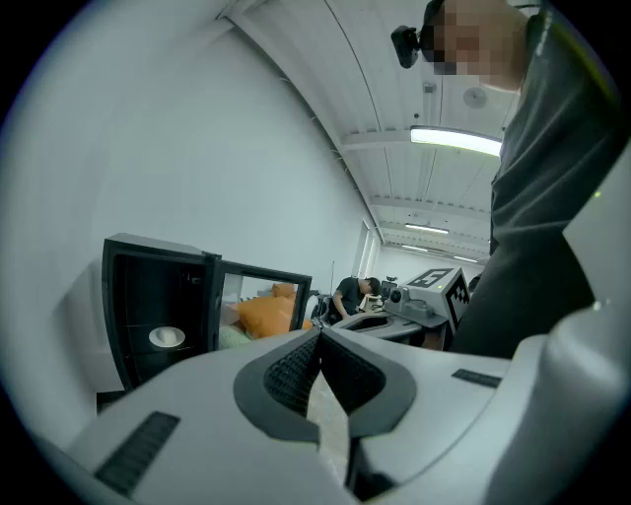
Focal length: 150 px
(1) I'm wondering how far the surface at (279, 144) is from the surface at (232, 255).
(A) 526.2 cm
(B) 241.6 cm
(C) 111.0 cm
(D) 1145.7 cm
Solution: C
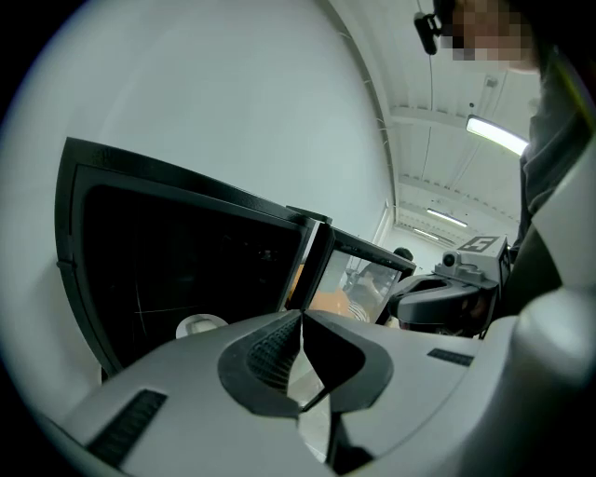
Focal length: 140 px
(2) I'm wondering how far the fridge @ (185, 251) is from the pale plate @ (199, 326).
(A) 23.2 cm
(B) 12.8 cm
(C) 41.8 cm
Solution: A
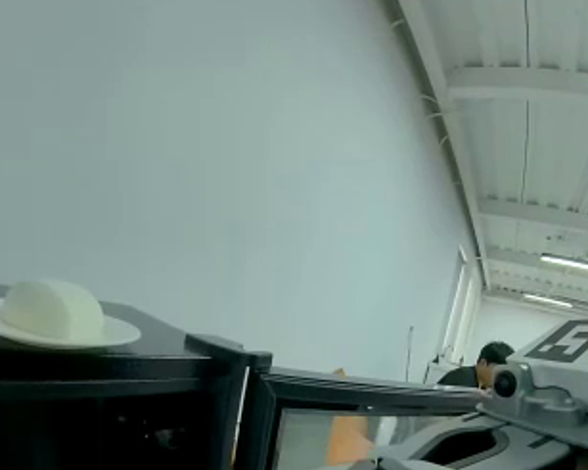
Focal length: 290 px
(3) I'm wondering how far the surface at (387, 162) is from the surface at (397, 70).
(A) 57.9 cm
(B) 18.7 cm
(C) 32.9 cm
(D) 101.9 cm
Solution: A
